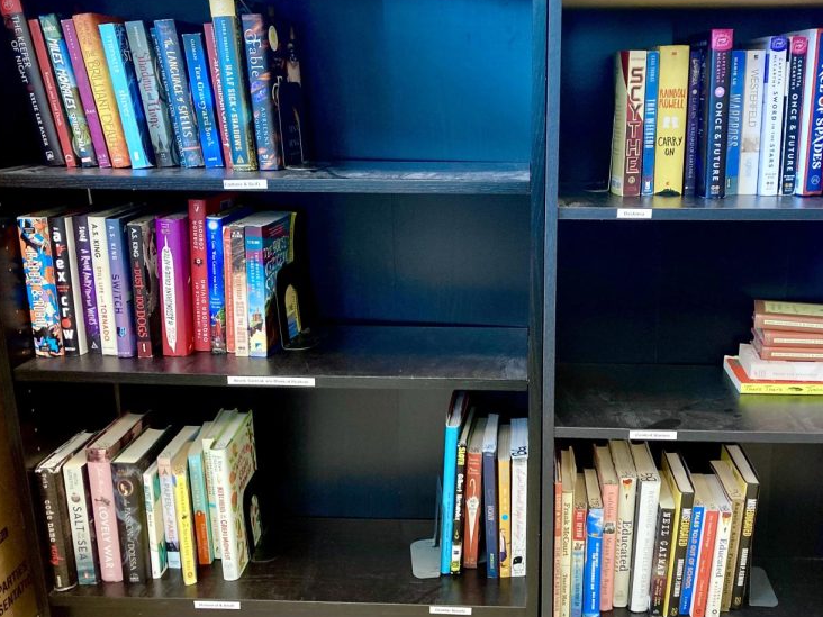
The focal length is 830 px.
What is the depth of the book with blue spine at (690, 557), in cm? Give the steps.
Endpoints: (700, 501), (683, 615)
Physical span ≈ 24.4 cm
Span in pixels = √((700 - 683)² + (615 - 501)²) = 115 px
Distance from the camera = focal length × physical span / span in pixels = 830 × 24.4 / 115 = 176.1 cm
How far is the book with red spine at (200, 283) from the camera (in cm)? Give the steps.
Endpoints: (208, 197), (208, 351)
Physical span ≈ 31.7 cm
Span in pixels = 351 - 197 = 154 px
Distance from the camera = focal length × physical span / span in pixels = 830 × 31.7 / 154 = 170.9 cm
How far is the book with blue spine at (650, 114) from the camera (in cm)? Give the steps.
Endpoints: (652, 49), (646, 197)
Physical span ≈ 28.3 cm
Span in pixels = √((652 - 646)² + (197 - 49)²) = 148 px
Distance from the camera = focal length × physical span / span in pixels = 830 × 28.3 / 148 = 158.7 cm
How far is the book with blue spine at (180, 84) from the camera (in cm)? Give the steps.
Endpoints: (162, 18), (194, 167)
Physical span ≈ 29.7 cm
Span in pixels = √((194 - 162)² + (167 - 18)²) = 152 px
Distance from the camera = focal length × physical span / span in pixels = 830 × 29.7 / 152 = 162.2 cm
